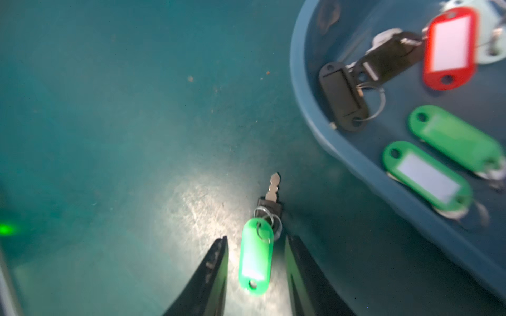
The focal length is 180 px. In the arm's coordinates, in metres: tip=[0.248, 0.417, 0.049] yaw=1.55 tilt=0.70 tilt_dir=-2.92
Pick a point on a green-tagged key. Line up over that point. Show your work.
Green-tagged key: pixel (255, 262)
Going straight down, the gripper lands at: (265, 245)
Gap right in the picture ≈ -0.006 m
Gap up in the picture ≈ -0.009 m
Picture right, in the arm's axes = (cos(yaw), sin(yaw)) = (cos(1.55), sin(1.55)) = (0.021, 1.000)
Picture up, in the arm's axes = (-sin(yaw), cos(yaw)) = (-1.000, 0.021)
Move = gap right × picture right + gap up × picture up = -0.006 × (0.021, 1.000) + (-0.009) × (-1.000, 0.021) = (0.009, -0.006) m
New position = tip + move = (0.248, 0.417) + (0.009, -0.006) = (0.257, 0.411) m
Distance to move = √(0.009² + (-0.006)²) = 0.011 m
Lined up already (within 0.02 m)? 0.011 < 0.02, so yes
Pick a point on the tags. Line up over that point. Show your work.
Tags: pixel (448, 49)
Going straight down, the gripper lands at: (265, 245)
Gap right in the picture ≈ 0.119 m
Gap up in the picture ≈ 0.113 m
Picture right, in the arm's axes = (cos(yaw), sin(yaw)) = (cos(1.55), sin(1.55)) = (0.021, 1.000)
Picture up, in the arm's axes = (-sin(yaw), cos(yaw)) = (-1.000, 0.021)
Move = gap right × picture right + gap up × picture up = 0.119 × (0.021, 1.000) + 0.113 × (-1.000, 0.021) = (-0.111, 0.121) m
New position = tip + move = (0.248, 0.417) + (-0.111, 0.121) = (0.137, 0.538) m
Distance to move = √((-0.111)² + 0.121²) = 0.164 m
Lined up already (within 0.02 m)? 0.164 ≥ 0.02, so no
